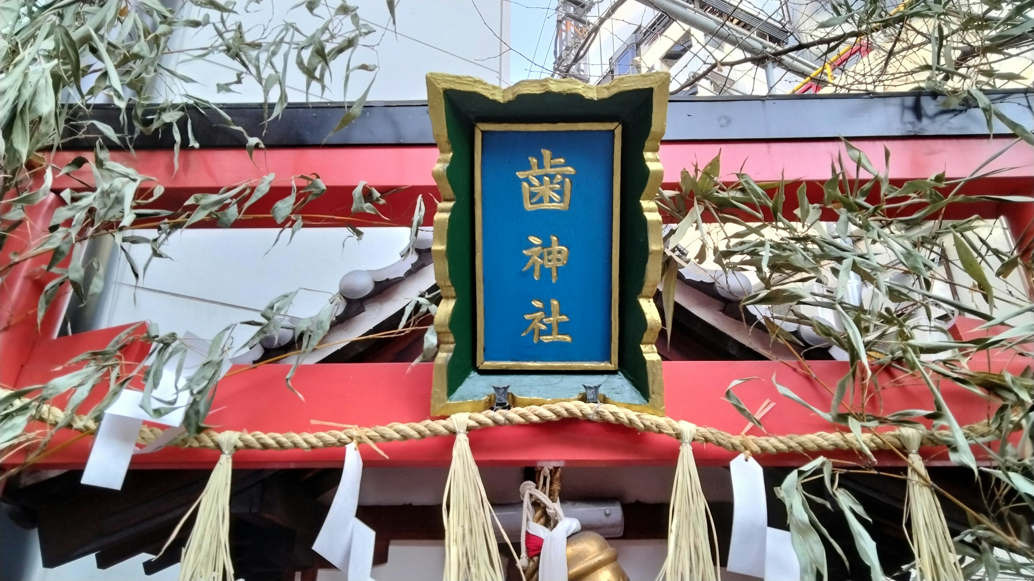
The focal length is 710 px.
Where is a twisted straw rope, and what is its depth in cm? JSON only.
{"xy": [521, 419], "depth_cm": 130.8}
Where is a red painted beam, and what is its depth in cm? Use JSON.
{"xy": [493, 445], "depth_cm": 137.6}
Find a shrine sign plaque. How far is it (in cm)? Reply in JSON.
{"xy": [548, 241], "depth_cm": 138.9}
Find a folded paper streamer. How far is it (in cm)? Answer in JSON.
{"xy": [133, 417], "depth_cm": 126.8}
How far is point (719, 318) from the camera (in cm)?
178.1
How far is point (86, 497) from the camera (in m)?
1.554
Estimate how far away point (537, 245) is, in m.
1.392
